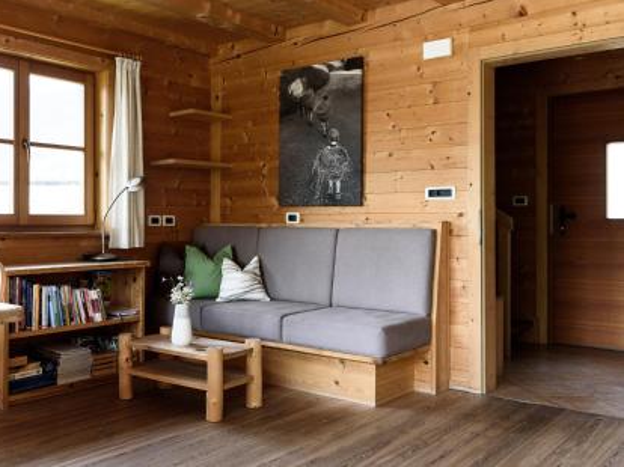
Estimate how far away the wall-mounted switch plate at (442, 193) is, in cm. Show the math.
Edge pixels: (424, 193), (455, 193)
Actual size ≈ 19.7 cm
Apparent size = 455 - 424 = 31 px
Focal length ≈ 670 px
Depth = focal length · actual size / apparent size = 670 · 19.7 / 31 = 425.8 cm
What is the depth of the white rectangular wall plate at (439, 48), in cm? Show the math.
Edge pixels: (422, 51), (452, 46)
Actual size ≈ 19.8 cm
Apparent size = √((452 - 422)² + (51 - 46)²) = 30 px
Depth = focal length · actual size / apparent size = 670 · 19.8 / 30 = 442.2 cm
